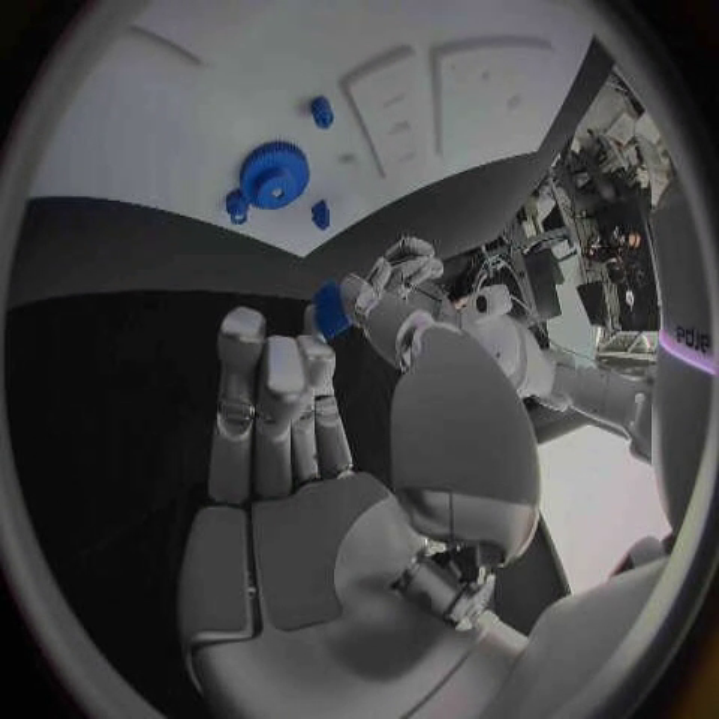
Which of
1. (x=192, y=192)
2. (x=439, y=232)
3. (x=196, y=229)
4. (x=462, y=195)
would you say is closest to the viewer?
(x=192, y=192)

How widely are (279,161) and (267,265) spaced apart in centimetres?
20.5

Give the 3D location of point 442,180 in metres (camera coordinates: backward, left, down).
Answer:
(-0.220, -0.122, -0.195)

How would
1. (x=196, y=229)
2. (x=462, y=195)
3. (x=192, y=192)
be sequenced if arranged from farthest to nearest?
(x=462, y=195) > (x=196, y=229) > (x=192, y=192)

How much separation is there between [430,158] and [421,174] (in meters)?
0.027

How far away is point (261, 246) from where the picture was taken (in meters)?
0.249

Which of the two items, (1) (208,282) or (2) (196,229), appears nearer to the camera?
(2) (196,229)

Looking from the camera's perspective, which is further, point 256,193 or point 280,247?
point 280,247

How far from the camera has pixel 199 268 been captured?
226mm

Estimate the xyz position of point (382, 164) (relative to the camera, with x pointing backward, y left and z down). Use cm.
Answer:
(-16.9, -3.0, -15.9)

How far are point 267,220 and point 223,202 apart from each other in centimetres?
5.9

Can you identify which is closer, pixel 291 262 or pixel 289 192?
pixel 289 192

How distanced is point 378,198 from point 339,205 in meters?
0.053

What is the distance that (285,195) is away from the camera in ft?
0.490

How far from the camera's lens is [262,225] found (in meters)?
0.203

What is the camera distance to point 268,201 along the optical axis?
14.7cm

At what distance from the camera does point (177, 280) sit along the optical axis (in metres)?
0.219

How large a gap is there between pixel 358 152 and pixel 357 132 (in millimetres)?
22

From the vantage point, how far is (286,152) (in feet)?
0.395

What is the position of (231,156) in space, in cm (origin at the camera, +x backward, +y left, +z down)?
(-10.9, 9.4, -12.5)

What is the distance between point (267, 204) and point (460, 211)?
0.348 metres

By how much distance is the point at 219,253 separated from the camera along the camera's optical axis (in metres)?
0.221

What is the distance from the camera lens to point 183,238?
0.162m
